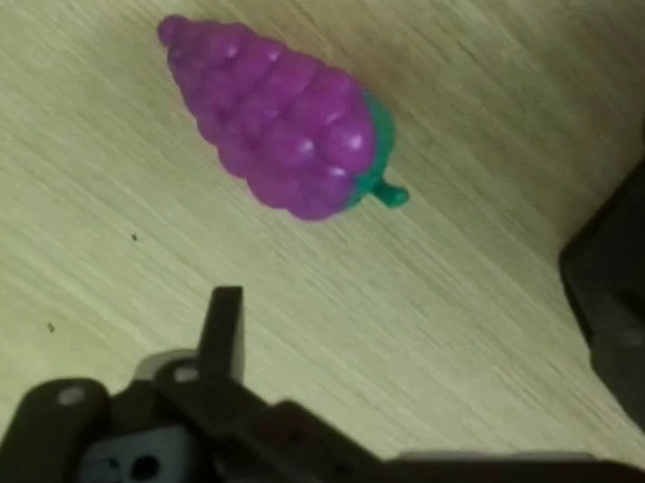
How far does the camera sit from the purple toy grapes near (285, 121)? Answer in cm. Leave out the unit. 16.3
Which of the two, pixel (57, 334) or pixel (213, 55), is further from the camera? pixel (57, 334)
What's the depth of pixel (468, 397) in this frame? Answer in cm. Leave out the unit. 26.2
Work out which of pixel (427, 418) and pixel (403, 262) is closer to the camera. pixel (403, 262)
